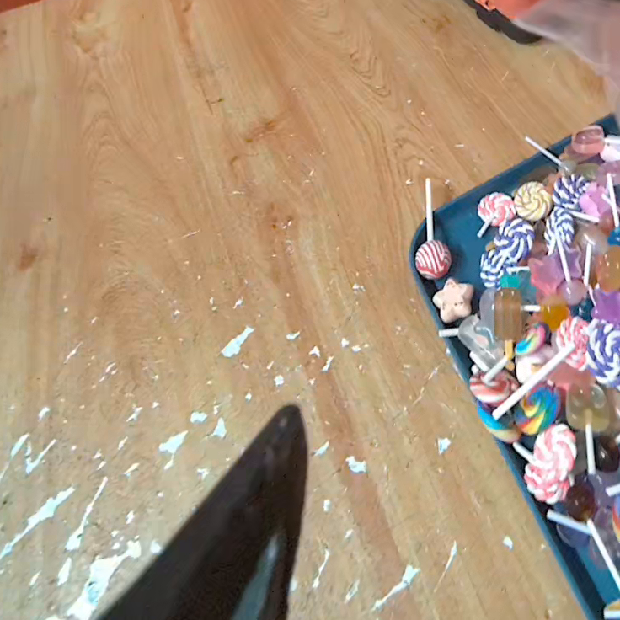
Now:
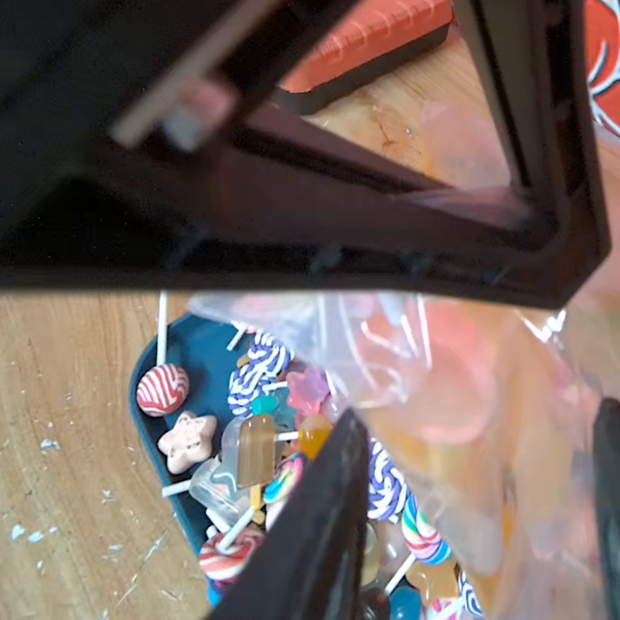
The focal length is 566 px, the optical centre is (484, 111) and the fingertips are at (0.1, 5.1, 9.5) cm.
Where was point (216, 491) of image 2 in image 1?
[478, 340]
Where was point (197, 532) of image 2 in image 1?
[465, 367]
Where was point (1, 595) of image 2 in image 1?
[339, 381]
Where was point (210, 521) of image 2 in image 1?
[473, 361]
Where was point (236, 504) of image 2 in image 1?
[493, 352]
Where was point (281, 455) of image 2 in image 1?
[526, 322]
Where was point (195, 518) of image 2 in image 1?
[462, 356]
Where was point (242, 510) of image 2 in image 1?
[497, 357]
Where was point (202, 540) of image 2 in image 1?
[469, 373]
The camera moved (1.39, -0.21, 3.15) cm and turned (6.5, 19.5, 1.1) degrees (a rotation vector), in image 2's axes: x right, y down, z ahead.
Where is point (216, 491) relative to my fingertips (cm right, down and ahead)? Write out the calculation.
Same point in image 1: (478, 340)
Lens distortion: small
Corrected for the turn = (478, 340) rotated by (-6.5, -19.5, -1.1) degrees = (276, 440)
Disparity in x = 276 - 216 = 60 px
Pixels from centre = 276 - 484 = -208 px
Depth = (focal length * move right - pixels from centre * move ahead) / disparity = (566 * 1.39 - (-208) * 3.15) / 60 = (786.74 - (-655.2)) / 60 = 1441.94 / 60 = 24.0 cm
Right of the camera: about -11.4 cm
Down from the camera: about 15.1 cm
Offset = (right, down, depth) - fingertips = (-11.4, 15.1, 24.0) - (0.1, 5.1, 9.5) = (-11.5, 10.0, 14.5) cm
Would closing now pinch that exact spot? no
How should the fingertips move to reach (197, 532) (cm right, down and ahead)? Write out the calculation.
Same point in image 1: (465, 367)
Lens distortion: small
Corrected for the turn = (465, 367) rotated by (-6.5, -19.5, -1.1) degrees = (260, 475)
Disparity in x = 260 - 197 = 63 px
Pixels from centre = 260 - 484 = -224 px
Depth = (focal length * move right - pixels from centre * move ahead) / disparity = (566 * 1.39 - (-224) * 3.15) / 63 = (786.74 - (-705.6)) / 63 = 1492.34 / 63 = 23.7 cm
Right of the camera: about -12.0 cm
Down from the camera: about 16.5 cm
Offset = (right, down, depth) - fingertips = (-12.0, 16.5, 23.7) - (0.1, 5.1, 9.5) = (-12.1, 11.4, 14.2) cm
Would closing now pinch that exact spot? no
